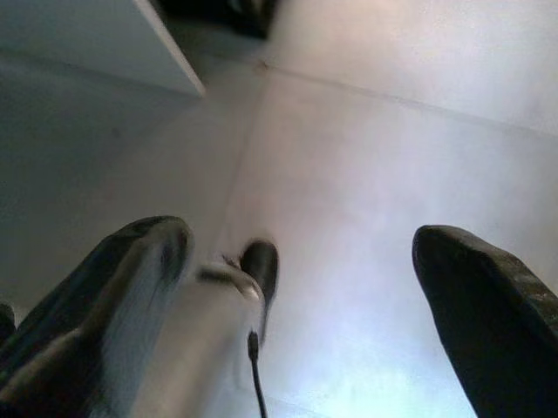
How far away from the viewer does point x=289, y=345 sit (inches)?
Approximately 24.8 inches
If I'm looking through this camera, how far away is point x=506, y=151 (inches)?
Approximately 24.8 inches
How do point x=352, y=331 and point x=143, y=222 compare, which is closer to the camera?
Point x=143, y=222
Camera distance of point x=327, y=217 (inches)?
Approximately 25.0 inches
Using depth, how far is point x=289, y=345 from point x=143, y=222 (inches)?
Approximately 23.5 inches
